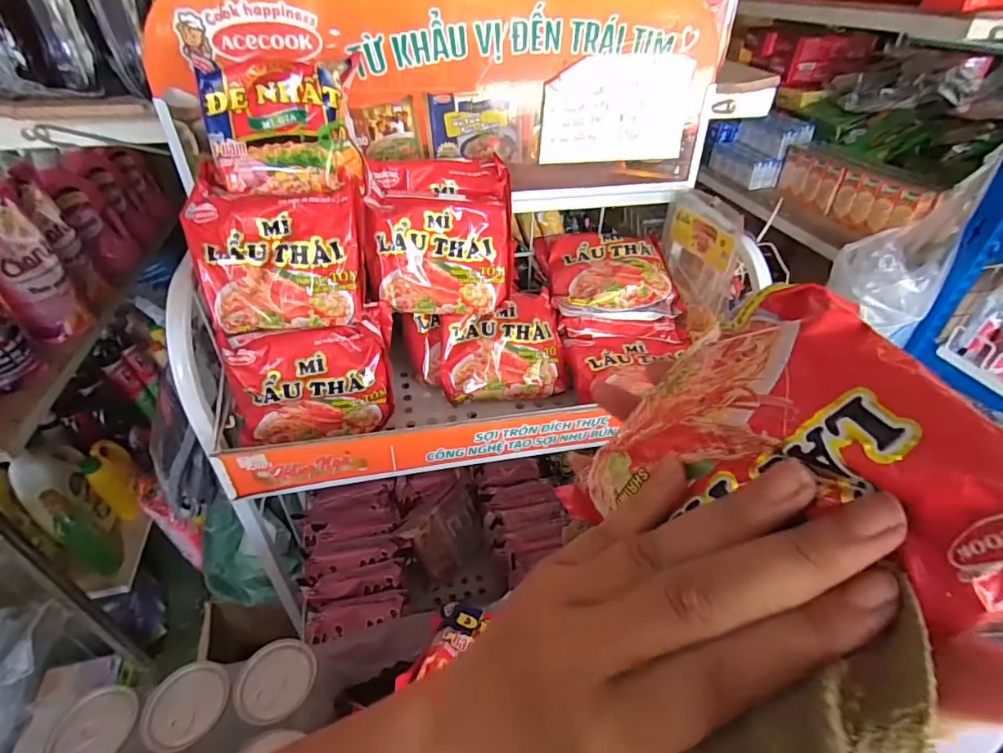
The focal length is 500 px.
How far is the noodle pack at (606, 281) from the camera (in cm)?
54.8
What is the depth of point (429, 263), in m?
0.460
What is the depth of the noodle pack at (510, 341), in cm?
50.5
